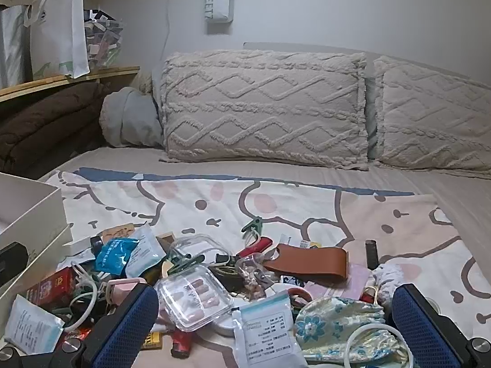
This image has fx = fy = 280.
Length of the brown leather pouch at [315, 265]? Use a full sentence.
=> In real life, the brown leather pouch at [315, 265] is about 4.1 inches long.
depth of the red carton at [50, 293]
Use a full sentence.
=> The camera is separated from the red carton at [50, 293] by 9.8 inches.
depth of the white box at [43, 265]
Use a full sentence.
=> The camera is separated from the white box at [43, 265] by 11.8 inches.
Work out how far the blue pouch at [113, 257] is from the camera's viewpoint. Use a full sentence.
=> The camera depth at the blue pouch at [113, 257] is 13.2 inches.
